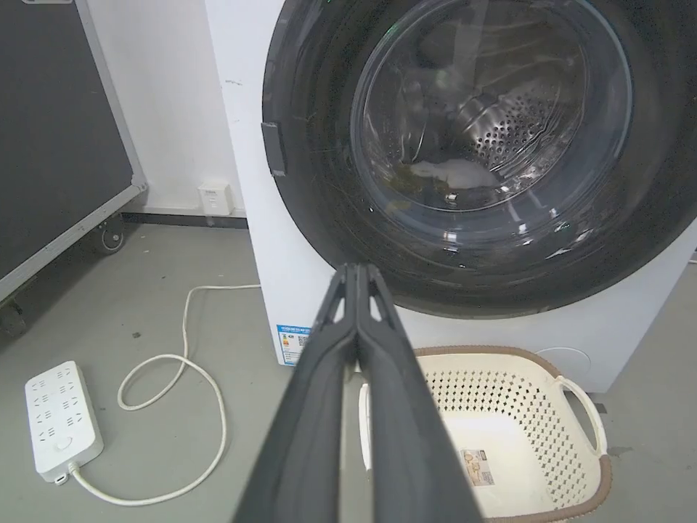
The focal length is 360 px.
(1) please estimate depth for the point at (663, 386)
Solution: 65.4 cm
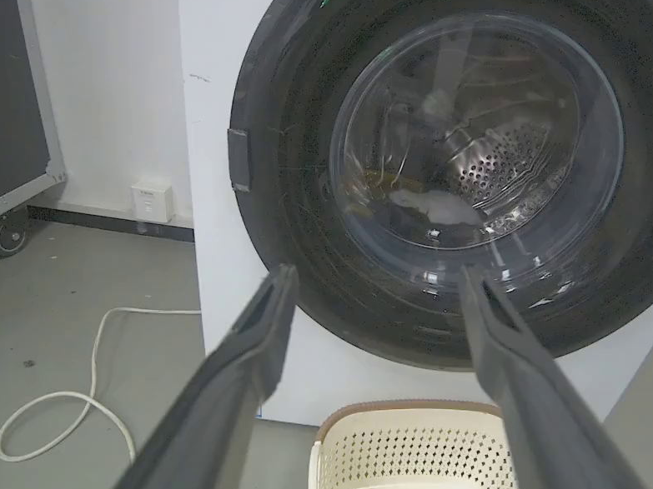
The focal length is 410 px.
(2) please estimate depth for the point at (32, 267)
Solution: 105.5 cm
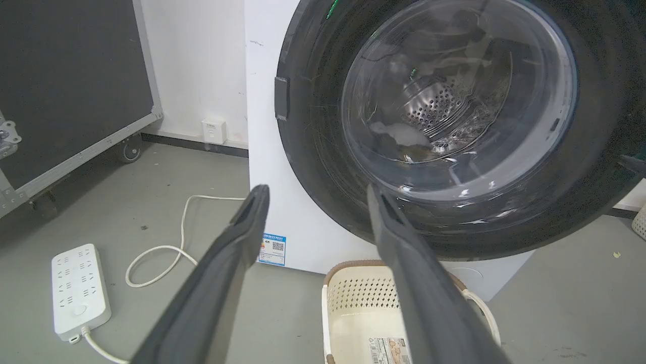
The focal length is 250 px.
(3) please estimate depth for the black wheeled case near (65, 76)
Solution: 62.6 cm
